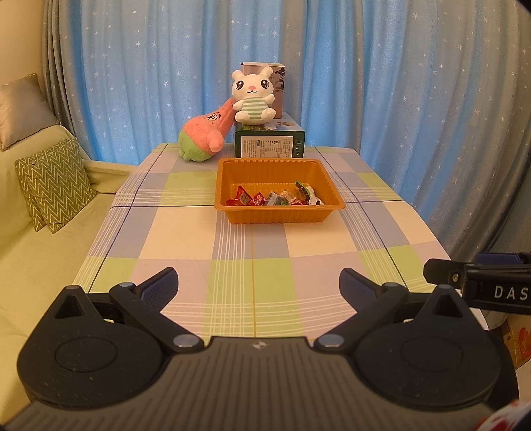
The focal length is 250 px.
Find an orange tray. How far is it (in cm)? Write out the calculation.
Location: (279, 215)
Opposite edges: (215, 191), (337, 191)
Apparent span = 337 - 215 = 122 px
True span ≈ 27.6 cm
Depth = focal length · true span / apparent span = 250 · 27.6 / 122 = 56.6 cm
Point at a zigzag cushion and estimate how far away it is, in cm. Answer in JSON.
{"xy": [55, 186], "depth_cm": 90.8}
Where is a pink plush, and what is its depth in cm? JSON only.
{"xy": [207, 134], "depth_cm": 72.8}
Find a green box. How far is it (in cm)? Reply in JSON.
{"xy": [269, 143], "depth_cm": 70.1}
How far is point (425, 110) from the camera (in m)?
0.818
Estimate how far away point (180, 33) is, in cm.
80.9
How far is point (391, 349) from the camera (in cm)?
5.0
